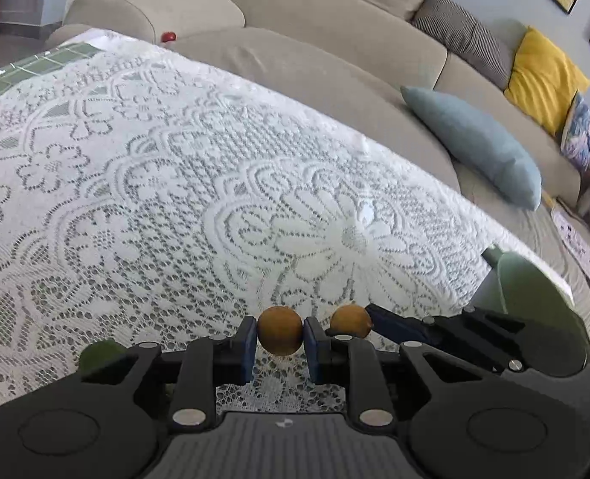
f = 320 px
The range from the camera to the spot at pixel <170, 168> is 26cm.
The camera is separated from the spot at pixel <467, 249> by 39cm.
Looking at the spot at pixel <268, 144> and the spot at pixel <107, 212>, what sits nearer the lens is the spot at pixel <107, 212>.
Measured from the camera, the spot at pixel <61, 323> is 14cm away.
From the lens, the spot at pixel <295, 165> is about 34cm away.
